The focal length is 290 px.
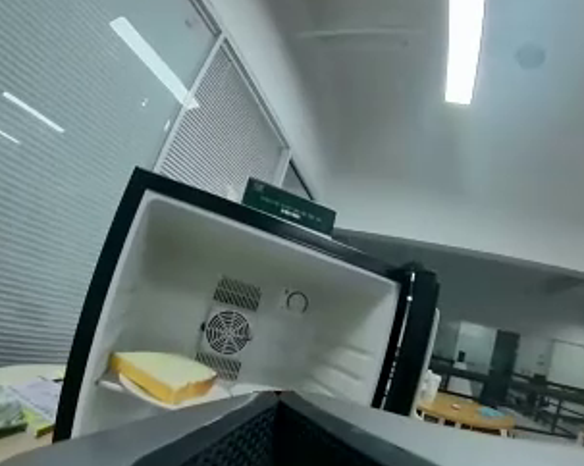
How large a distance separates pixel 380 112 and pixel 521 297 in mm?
3084

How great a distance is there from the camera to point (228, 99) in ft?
5.175

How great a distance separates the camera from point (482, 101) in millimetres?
2217

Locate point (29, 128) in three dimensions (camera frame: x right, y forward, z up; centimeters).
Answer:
(-81.0, 69.3, 34.4)

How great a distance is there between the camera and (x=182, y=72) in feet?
4.032

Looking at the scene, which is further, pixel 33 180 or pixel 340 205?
pixel 340 205

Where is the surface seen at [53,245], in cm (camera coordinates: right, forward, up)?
(-81.5, 82.0, -3.4)

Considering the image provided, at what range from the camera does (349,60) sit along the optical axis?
2356 mm

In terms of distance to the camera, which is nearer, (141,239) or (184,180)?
(141,239)

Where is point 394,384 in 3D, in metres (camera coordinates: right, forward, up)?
(0.148, 0.377, -0.214)

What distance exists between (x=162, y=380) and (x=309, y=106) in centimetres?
263.9

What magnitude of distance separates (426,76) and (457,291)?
2.826 m

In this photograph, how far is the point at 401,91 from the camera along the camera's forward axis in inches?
97.91

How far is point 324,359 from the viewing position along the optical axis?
0.512m

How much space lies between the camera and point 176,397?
29.0cm

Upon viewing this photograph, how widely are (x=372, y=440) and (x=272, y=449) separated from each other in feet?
0.147

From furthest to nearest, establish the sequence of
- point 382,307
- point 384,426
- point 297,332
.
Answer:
point 297,332, point 382,307, point 384,426

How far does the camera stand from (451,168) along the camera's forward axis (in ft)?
9.198

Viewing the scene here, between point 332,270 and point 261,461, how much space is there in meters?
0.340

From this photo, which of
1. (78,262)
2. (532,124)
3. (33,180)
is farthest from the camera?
(532,124)

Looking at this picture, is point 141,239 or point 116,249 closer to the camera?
point 116,249

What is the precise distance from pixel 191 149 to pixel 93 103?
544 millimetres

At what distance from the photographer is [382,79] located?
2.443 metres
